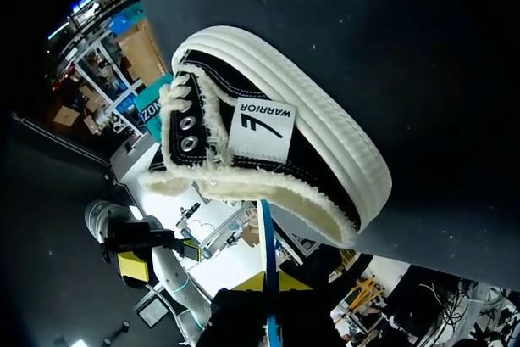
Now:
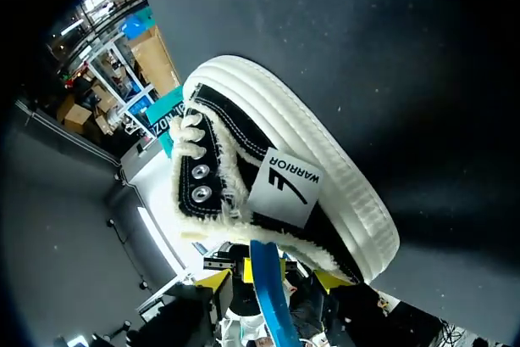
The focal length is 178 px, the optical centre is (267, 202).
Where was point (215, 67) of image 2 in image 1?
[203, 35]
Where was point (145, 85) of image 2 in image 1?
[131, 82]
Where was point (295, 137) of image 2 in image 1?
[275, 79]
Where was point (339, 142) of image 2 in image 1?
[317, 82]
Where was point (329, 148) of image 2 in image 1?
[308, 86]
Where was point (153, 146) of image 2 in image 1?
[142, 144]
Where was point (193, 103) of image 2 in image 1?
[182, 65]
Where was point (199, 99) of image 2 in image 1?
[187, 62]
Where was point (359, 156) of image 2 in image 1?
[337, 90]
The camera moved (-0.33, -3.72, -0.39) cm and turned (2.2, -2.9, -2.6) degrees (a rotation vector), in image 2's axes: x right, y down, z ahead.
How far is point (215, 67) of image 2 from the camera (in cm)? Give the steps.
Same point in image 1: (203, 35)
Lens distortion: too large to triangulate
Estimated depth ≈ 11.0 cm
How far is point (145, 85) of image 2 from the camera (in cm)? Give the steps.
Same point in image 1: (131, 82)
Lens distortion: too large to triangulate
Estimated depth ≈ 168.3 cm
